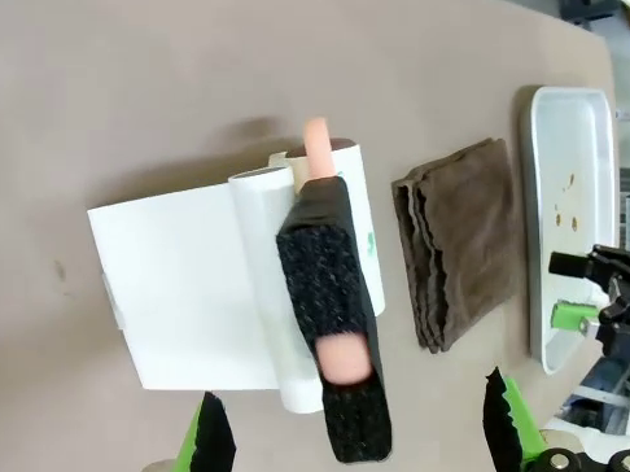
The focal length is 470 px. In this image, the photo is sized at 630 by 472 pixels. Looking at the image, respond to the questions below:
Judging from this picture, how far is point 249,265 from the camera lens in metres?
0.19

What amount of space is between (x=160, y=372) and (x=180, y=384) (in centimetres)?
1.3

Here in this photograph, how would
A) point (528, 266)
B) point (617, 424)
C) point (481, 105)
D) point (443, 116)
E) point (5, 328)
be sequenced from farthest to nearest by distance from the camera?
point (617, 424)
point (528, 266)
point (481, 105)
point (443, 116)
point (5, 328)

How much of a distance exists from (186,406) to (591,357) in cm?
76.6

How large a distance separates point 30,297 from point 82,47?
5.03 inches

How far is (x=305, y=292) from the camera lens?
0.410ft

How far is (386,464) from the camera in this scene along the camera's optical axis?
38.3 centimetres

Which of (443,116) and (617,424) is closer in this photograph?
(443,116)

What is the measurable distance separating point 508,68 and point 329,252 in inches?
17.20

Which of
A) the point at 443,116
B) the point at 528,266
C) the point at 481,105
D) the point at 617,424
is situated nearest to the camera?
the point at 443,116

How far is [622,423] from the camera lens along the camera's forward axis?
181.5cm

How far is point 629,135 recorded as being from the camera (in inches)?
98.98

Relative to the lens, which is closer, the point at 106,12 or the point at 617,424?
the point at 106,12

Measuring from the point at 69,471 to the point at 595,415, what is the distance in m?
2.54

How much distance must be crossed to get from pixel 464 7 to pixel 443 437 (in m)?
0.43

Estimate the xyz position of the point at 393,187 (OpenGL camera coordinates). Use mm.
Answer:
(60, 38, -354)

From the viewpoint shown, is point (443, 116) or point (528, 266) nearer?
point (443, 116)

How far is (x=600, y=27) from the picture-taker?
9.313 feet

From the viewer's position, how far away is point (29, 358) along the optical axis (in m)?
0.20

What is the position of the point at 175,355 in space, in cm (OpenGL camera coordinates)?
(-7.3, -6.1, -22.9)

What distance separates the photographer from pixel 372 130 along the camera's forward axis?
0.34m

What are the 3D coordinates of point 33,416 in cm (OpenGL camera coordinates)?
(-15.0, -9.0, -20.2)

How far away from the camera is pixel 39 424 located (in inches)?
8.04
